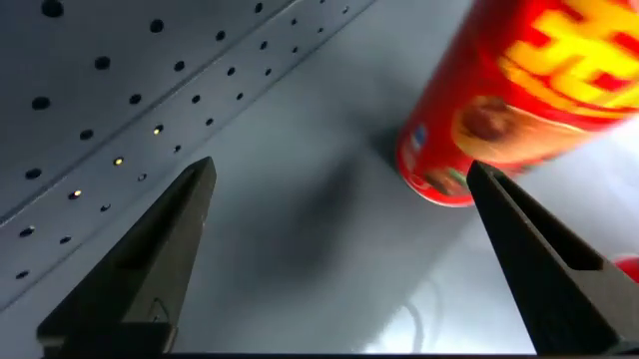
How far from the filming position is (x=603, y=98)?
9.4cm

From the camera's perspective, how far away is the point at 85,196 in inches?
6.79

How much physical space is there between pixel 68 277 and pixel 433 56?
0.935 ft

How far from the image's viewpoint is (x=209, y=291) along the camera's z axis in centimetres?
19.5

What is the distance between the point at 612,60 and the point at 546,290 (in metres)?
0.061

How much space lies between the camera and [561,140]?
0.115m

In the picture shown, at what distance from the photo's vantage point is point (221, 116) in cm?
21.3

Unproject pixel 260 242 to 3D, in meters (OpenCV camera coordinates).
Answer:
(-0.037, 0.036, 0.205)

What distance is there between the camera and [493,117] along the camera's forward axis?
0.392ft

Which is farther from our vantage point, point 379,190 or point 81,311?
point 379,190

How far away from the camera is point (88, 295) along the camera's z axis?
7.1 cm

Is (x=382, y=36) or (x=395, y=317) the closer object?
(x=395, y=317)

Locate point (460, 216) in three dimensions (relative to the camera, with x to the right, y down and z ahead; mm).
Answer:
(89, 21, 207)

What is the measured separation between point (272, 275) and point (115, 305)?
0.133 metres

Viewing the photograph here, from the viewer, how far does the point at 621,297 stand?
0.235ft

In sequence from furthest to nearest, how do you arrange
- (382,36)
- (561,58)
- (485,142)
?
(382,36) > (485,142) > (561,58)

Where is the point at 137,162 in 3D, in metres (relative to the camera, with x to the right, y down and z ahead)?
(-0.102, -0.012, 0.184)

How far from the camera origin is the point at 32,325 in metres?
0.189

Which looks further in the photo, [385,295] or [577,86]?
[385,295]

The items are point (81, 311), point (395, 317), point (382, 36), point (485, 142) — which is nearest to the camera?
point (81, 311)

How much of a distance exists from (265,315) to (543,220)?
150 millimetres

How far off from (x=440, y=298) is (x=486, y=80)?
13.0 centimetres

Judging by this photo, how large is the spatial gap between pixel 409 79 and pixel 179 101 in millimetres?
156
